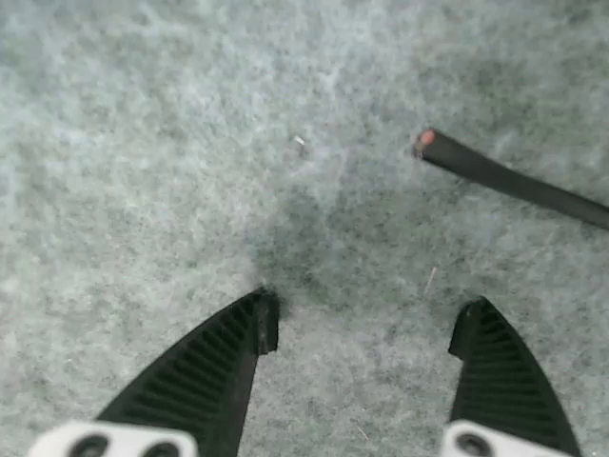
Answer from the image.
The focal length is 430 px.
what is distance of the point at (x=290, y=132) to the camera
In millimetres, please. I'd say 102mm.
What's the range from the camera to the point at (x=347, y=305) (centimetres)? Maybe 11.9cm.
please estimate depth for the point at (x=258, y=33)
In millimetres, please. Estimated at 94mm.
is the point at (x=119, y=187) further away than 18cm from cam no
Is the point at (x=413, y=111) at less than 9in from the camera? yes
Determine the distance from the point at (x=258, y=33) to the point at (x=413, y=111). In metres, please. It's about 0.039m.
